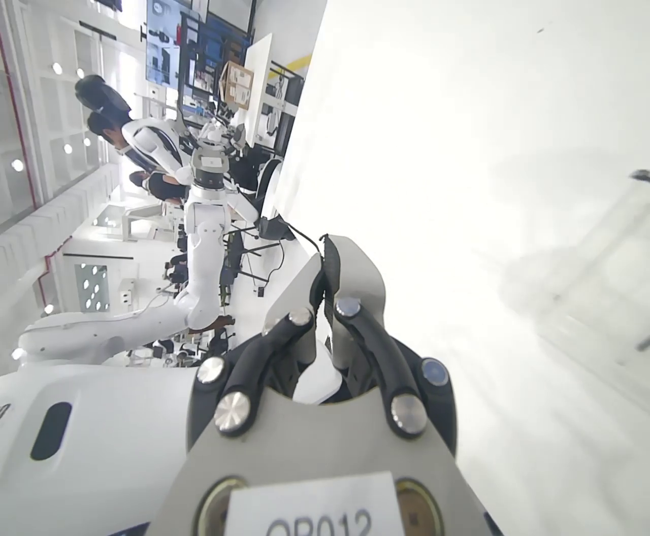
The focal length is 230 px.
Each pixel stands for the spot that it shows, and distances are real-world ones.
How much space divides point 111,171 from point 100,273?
1.908 m

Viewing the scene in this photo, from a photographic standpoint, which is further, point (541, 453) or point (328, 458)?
point (541, 453)

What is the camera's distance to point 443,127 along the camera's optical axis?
10.34 inches

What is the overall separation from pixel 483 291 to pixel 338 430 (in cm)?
20.8

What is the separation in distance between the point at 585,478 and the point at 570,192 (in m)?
0.196

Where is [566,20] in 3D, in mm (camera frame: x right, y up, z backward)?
(178, 182, -176)

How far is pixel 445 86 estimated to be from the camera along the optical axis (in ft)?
0.864

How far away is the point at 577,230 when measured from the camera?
0.165 m

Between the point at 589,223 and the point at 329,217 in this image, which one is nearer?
the point at 589,223

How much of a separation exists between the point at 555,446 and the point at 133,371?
1.917ft

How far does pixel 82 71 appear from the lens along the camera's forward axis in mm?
3540

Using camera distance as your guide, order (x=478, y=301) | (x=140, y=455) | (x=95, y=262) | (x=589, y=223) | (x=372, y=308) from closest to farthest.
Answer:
(x=372, y=308) → (x=589, y=223) → (x=478, y=301) → (x=140, y=455) → (x=95, y=262)

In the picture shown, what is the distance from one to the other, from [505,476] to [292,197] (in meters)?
0.627

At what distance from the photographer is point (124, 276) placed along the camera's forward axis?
13.848 feet

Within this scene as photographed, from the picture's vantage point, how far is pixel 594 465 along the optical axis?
145 millimetres

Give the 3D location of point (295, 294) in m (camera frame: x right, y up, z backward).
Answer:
(-0.019, -0.018, -0.098)

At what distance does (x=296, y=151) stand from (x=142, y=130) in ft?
3.907

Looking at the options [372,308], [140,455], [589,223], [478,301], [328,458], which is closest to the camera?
[328,458]

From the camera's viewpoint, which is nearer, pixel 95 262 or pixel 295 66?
pixel 295 66

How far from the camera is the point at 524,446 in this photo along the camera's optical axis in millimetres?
175

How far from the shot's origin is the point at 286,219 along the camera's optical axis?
672 millimetres

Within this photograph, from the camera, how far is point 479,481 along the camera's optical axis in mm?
197

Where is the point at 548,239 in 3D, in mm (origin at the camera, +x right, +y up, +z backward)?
(164, 9, -178)
